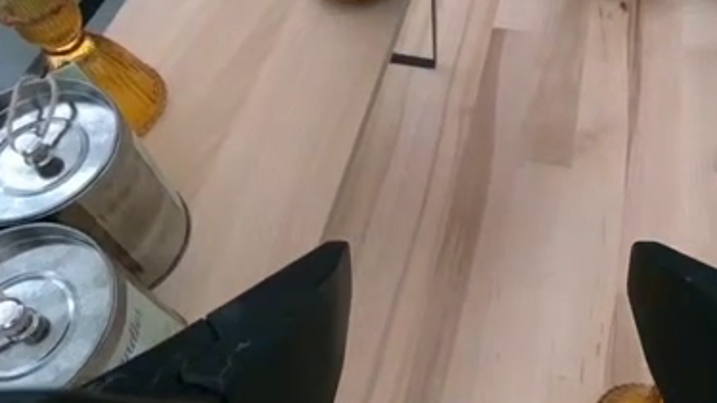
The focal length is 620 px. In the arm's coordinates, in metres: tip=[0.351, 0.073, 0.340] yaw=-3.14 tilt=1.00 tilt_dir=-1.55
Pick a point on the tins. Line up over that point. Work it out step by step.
Tins: at (48, 181)
Where the gripper would land: below the image
Offset right in the image ≈ -0.175 m
Offset up in the image ≈ 0.099 m
Image right, in the arm's axes = (cos(yaw), sin(yaw)) = (cos(-3.14), sin(-3.14)) = (-1.000, -0.002)
Image up, in the arm's axes = (-sin(yaw), cos(yaw)) = (0.002, -1.000)
Move = offset right × image right + offset up × image up = -0.175 × (-1.000, -0.002) + 0.099 × (0.002, -1.000) = (0.175, -0.099) m
Target = tip + move = (0.351, 0.073) + (0.175, -0.099) = (0.526, -0.026) m
Length of the move = √(0.175² + (-0.099)²) = 0.201 m
Lined up before moving (within 0.02 m)? 0.201 ≥ 0.02, so no
